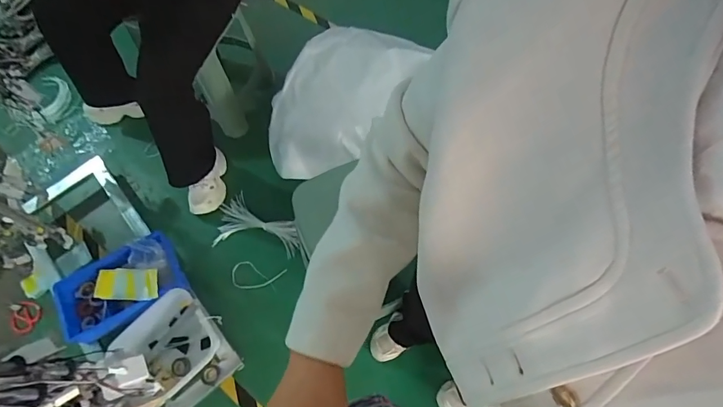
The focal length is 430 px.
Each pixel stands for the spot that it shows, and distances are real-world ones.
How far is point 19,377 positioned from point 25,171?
1.554 metres

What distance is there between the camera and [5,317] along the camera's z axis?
1440 millimetres

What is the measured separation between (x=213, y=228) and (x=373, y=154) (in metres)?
1.263

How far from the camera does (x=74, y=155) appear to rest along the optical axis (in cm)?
168.9

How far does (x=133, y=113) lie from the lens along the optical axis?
1.785 meters

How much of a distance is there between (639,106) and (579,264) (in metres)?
0.080

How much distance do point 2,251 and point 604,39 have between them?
1.020m

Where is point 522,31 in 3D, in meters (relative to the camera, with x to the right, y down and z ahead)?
(0.081, -0.087, 0.216)

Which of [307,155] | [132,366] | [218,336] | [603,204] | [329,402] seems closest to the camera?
[603,204]

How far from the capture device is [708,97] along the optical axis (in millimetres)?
171

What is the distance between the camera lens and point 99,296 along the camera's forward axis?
4.365 ft

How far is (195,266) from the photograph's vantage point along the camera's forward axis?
4.810ft

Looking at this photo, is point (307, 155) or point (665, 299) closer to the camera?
point (665, 299)

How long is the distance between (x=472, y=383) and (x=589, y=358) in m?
0.097

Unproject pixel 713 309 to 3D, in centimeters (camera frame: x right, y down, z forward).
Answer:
(14.3, 4.3, 17.4)

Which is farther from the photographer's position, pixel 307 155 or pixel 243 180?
pixel 243 180

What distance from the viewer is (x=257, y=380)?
131.8cm

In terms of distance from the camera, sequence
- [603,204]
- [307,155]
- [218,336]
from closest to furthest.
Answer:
[603,204] → [218,336] → [307,155]

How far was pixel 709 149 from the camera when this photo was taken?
0.174 m

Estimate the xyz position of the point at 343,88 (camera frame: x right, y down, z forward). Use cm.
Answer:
(-6.0, -37.8, 141.3)

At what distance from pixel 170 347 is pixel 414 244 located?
1167mm

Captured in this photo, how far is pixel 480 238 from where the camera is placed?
264 millimetres

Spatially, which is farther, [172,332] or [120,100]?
[120,100]
